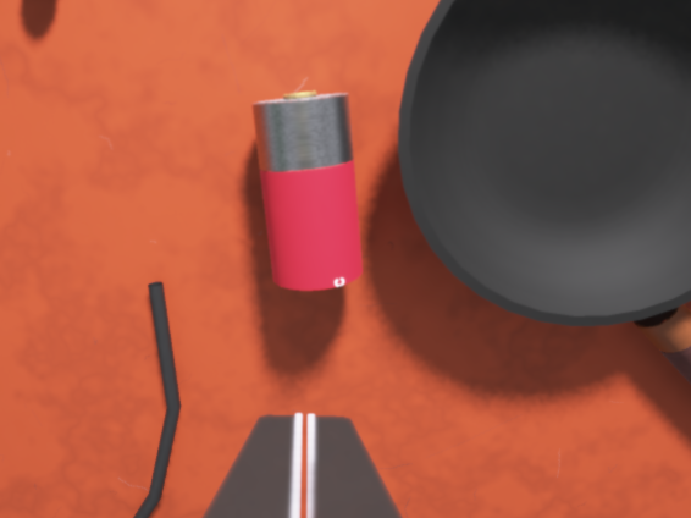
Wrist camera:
Robot, how far forward along the gripper's axis is the battery near (309,189) from your fingertips?
Answer:
Roughly 5.1 centimeters
To point directly at the battery near (309,189), which way does the arm need to shift in the wrist camera view, upward or downward?
Answer:
Up
Estimate the camera's range to the bowl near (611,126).
Answer:
Roughly 16.3 centimeters
how far till the fingertips are even with point (341,406)
Answer:
Roughly 7.5 centimeters
